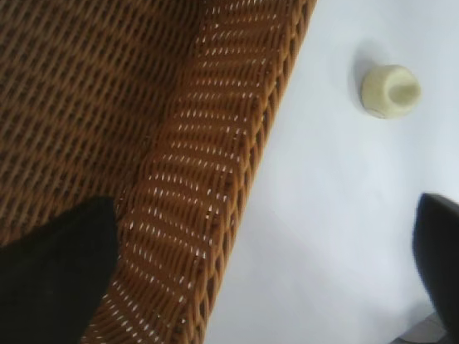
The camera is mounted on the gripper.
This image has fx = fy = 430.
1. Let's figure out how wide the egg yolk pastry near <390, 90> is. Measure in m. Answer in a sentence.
To fit around the egg yolk pastry near <390, 90>, the fingers should spread 0.060 meters.
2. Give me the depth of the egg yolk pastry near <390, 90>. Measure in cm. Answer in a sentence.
From the viewpoint of this photo, the egg yolk pastry near <390, 90> is 41.7 centimeters away.
